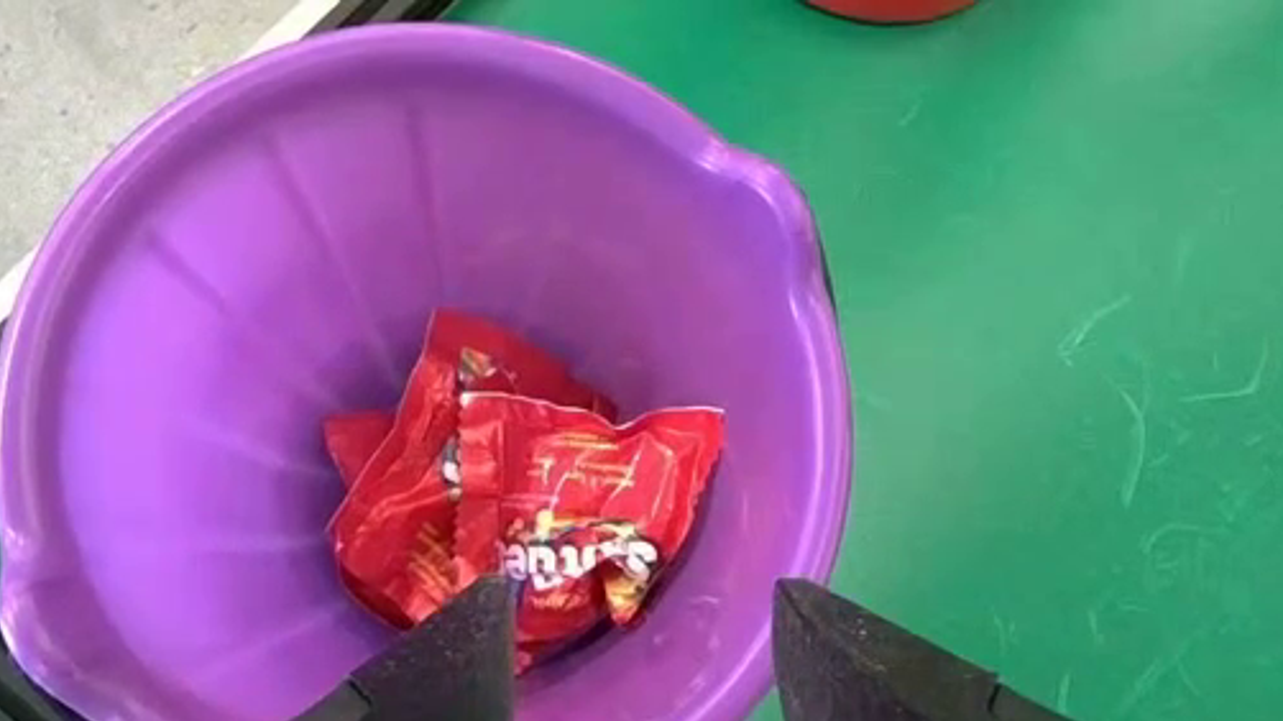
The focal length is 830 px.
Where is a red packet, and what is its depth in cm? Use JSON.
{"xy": [583, 487], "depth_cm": 22.2}
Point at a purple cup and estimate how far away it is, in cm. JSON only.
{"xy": [402, 170], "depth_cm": 20.3}
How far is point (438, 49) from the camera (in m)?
0.173
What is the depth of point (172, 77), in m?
1.166
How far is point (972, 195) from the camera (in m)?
0.329
